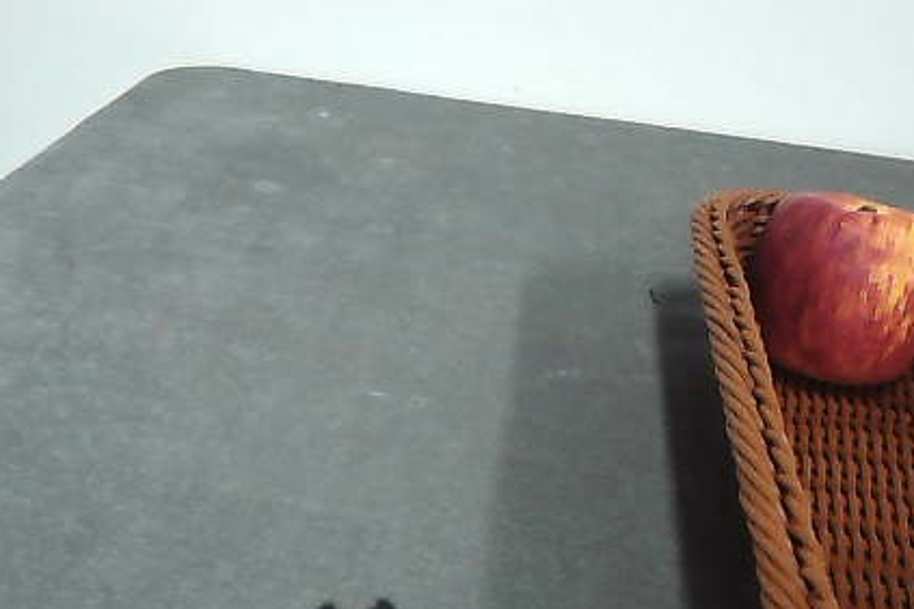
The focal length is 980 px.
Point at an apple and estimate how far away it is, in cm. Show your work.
Pixel: (852, 271)
Edge pixels: (825, 380), (870, 200)
Size in the image = sqrt((870 - 825)**2 + (380 - 200)**2) = 186 px
Real size ~ 6.8 cm
Depth = focal length * real size / size in the image = 980 * 6.8 / 186 = 35.8 cm
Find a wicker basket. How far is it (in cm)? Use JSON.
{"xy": [882, 515], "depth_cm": 32.3}
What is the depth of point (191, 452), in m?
0.34
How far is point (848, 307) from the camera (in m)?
0.35
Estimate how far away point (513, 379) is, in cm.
39.5
